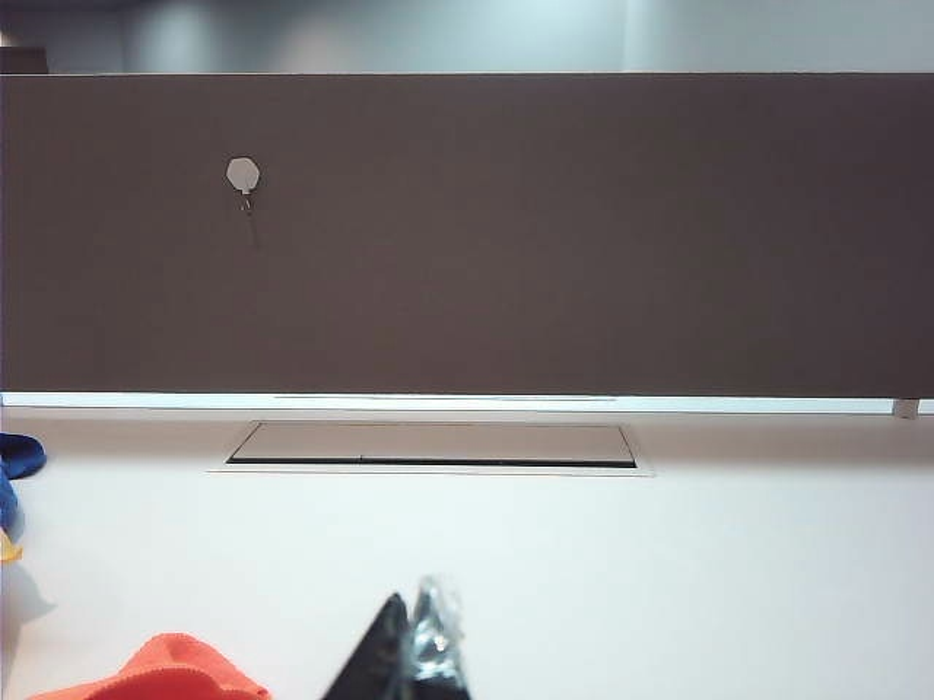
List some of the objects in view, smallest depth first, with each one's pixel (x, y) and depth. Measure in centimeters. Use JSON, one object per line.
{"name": "blue object", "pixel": [8, 498], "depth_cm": 49.1}
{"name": "blue object", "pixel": [21, 455], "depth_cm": 59.8}

